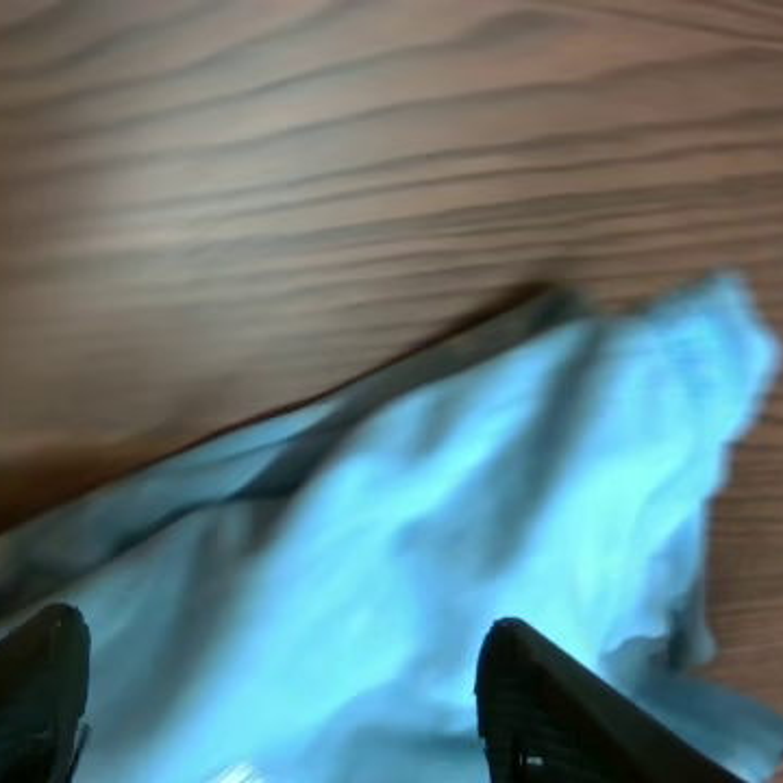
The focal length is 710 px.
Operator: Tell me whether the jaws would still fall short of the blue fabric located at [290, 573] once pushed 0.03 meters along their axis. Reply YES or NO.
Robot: YES
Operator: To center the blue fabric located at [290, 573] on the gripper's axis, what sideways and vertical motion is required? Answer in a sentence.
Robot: Shift 0.001 meters to the right and 0.049 meters down.
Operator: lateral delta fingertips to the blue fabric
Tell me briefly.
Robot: 0.001 meters to the right, more or less.
